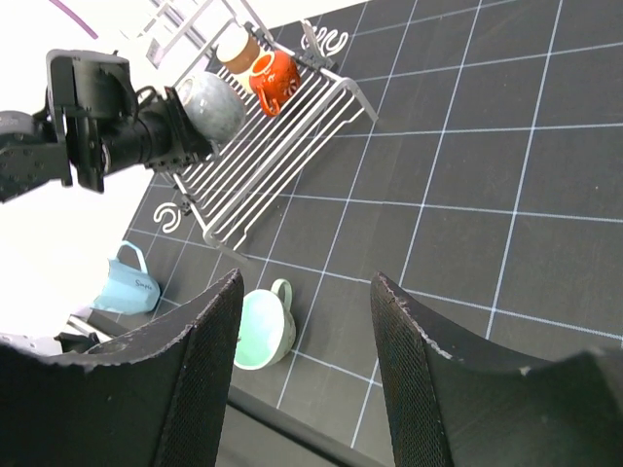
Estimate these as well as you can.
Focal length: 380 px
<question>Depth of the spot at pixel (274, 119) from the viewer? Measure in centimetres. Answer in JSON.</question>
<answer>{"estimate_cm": 68.9}</answer>
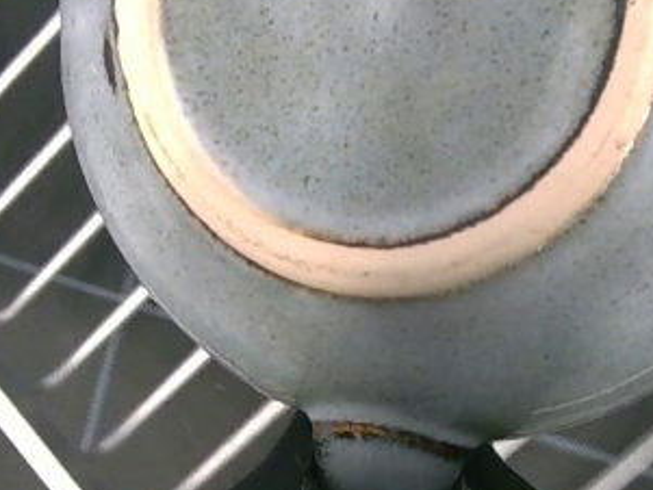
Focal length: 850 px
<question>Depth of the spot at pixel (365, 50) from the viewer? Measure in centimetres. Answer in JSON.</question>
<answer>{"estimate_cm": 8.0}</answer>
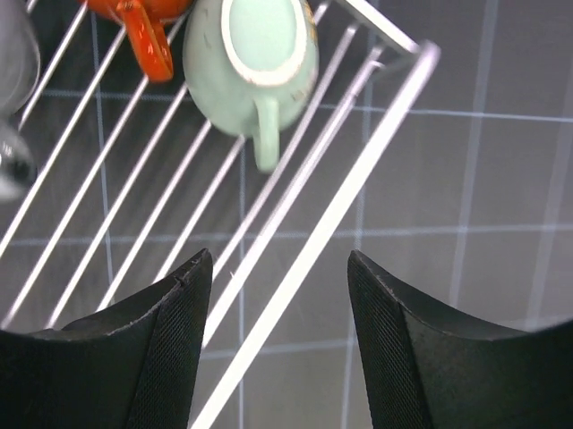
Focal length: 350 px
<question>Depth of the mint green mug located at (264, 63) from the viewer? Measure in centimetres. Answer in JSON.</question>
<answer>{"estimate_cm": 17.1}</answer>
